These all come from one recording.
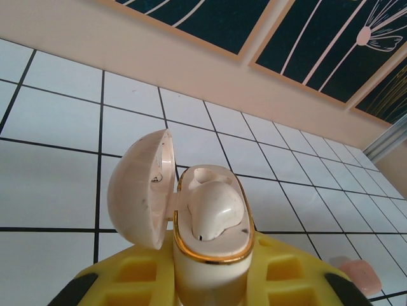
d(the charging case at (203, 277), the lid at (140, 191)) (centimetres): 2.7
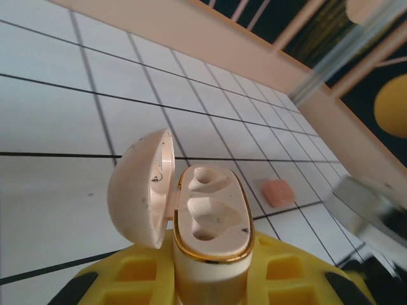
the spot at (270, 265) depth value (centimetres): 6.9
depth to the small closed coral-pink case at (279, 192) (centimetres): 38.1
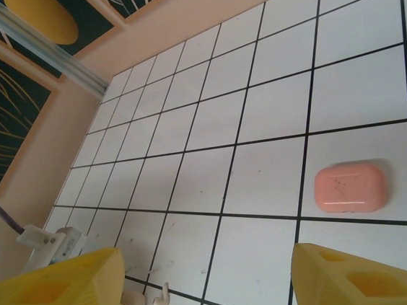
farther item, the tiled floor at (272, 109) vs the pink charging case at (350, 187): tiled floor
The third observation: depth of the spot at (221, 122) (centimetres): 43.9
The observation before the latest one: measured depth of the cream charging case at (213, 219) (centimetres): 7.8
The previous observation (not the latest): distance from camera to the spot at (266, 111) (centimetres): 64.6
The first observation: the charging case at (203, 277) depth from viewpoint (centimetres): 6.2
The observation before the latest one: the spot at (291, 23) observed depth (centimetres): 63.0
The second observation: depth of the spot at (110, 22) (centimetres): 44.8
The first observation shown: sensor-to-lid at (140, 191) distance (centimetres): 5.8
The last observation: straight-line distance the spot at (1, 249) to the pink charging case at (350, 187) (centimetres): 74.7
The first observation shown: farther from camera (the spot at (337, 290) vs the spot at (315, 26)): spot at (315, 26)
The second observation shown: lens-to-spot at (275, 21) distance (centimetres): 60.3
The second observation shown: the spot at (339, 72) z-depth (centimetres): 81.4
